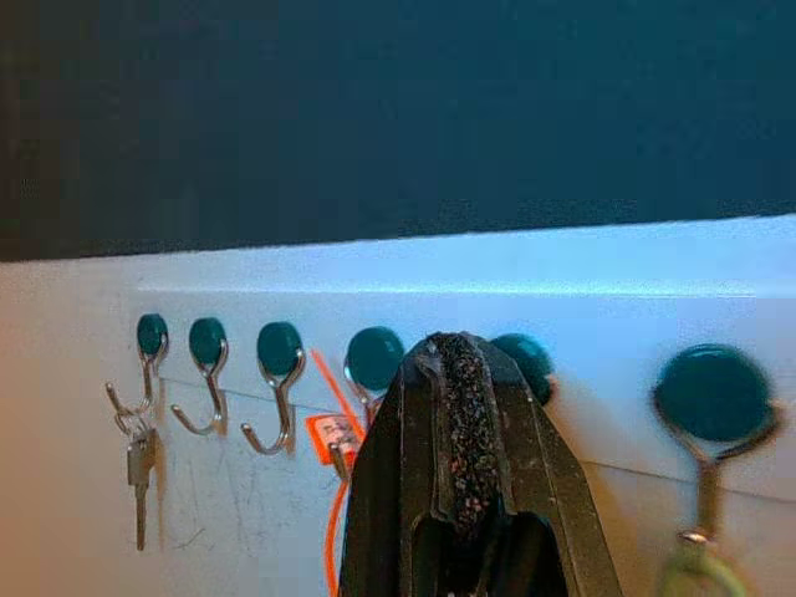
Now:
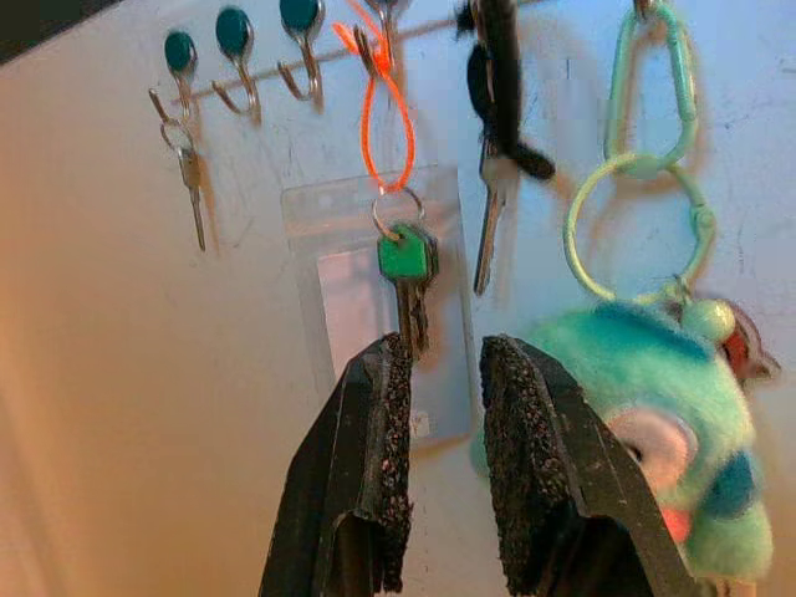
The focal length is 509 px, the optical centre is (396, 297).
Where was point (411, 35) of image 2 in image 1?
hidden
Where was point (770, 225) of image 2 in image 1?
out of view
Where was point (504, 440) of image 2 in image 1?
on the gripper
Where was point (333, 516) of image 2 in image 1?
on the gripper
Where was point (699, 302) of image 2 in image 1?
out of view
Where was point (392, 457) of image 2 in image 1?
on the gripper
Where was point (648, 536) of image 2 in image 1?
on the gripper
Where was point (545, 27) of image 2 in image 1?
hidden
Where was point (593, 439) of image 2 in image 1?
on the gripper
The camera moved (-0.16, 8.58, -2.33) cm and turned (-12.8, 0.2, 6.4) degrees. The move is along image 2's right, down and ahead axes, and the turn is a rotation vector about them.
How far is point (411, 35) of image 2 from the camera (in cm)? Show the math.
Same point in image 1: hidden, so can't triangulate
Estimated depth ≈ 15.3 cm
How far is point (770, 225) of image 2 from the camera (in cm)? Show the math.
Same point in image 1: out of view, so can't triangulate
Estimated depth ≈ 11.4 cm
